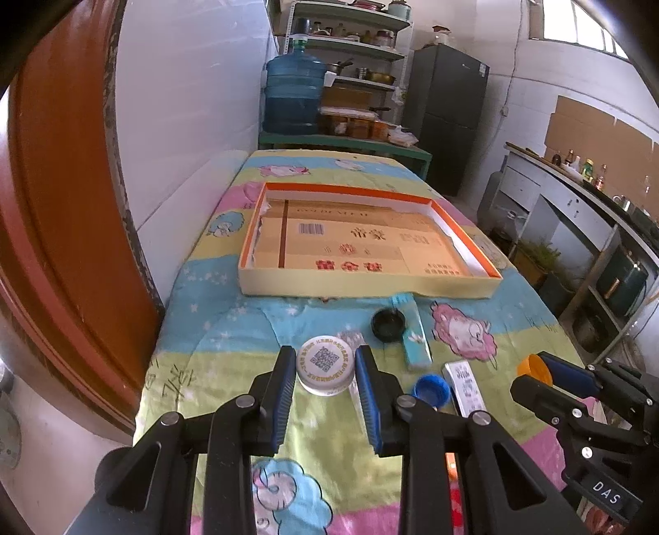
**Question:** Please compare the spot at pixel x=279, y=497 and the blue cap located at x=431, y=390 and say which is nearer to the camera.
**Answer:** the spot at pixel x=279, y=497

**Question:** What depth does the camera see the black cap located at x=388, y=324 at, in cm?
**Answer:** approx. 21 cm

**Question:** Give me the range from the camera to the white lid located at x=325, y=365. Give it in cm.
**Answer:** approx. 11 cm

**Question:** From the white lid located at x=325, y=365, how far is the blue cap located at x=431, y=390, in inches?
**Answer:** approx. 5 in

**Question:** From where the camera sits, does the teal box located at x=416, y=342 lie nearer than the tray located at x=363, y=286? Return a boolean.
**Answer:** true

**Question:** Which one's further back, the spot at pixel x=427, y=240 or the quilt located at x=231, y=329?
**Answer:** the spot at pixel x=427, y=240

